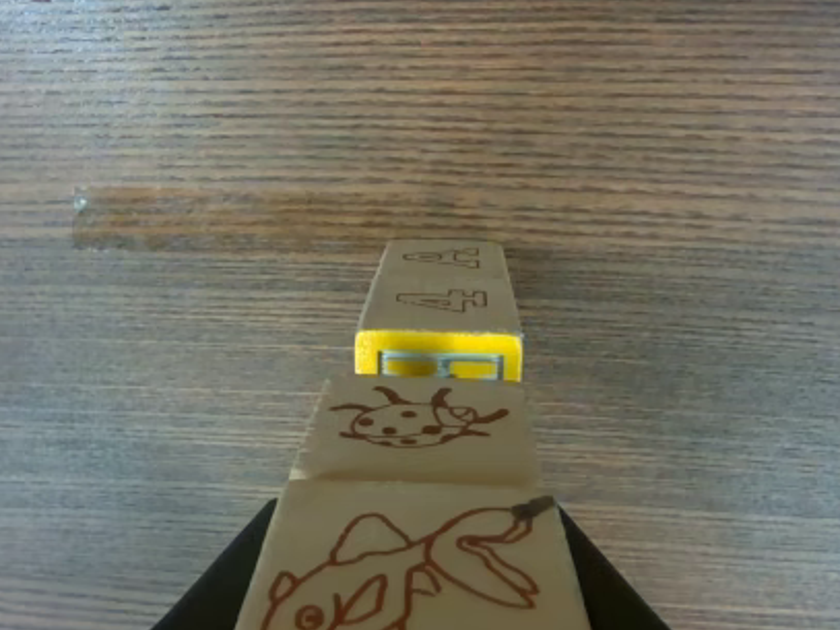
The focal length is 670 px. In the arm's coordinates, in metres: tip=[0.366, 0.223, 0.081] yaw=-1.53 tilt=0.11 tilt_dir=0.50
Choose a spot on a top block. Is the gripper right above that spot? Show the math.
Top block: pixel (442, 327)
Going straight down, the gripper lands at: (432, 304)
Offset right in the image ~ 0.004 m
Offset up in the image ~ 0.019 m (as if seen from straight overhead; perspective puts the point's pixel below the landing spot)
Image right, in the arm's axes = (cos(yaw), sin(yaw)) = (cos(-1.53), sin(-1.53)) = (0.041, -0.999)
Image up, in the arm's axes = (-sin(yaw), cos(yaw)) = (0.999, 0.041)
Move = offset right * image right + offset up * image up = 0.004 * (0.041, -0.999) + 0.019 * (0.999, 0.041) = (0.019, -0.003) m
Goal = tip + move = (0.366, 0.223) + (0.019, -0.003) = (0.385, 0.220) m
Distance to move = sqrt(0.019**2 + (-0.003)**2) = 0.019 m
Lined up (within 0.02 m)? 0.019 < 0.02, so yes
